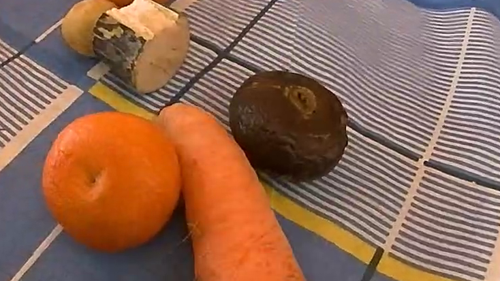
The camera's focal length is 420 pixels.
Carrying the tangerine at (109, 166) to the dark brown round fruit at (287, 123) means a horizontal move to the right in the frame.
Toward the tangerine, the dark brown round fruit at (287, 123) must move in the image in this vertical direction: down.
